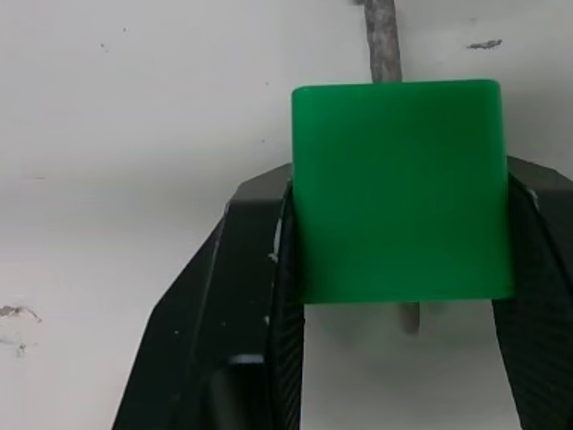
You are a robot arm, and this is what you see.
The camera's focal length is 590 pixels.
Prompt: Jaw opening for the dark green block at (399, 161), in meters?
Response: Roughly 0.028m.

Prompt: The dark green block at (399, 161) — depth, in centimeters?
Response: It's roughly 7.8cm from the lens.

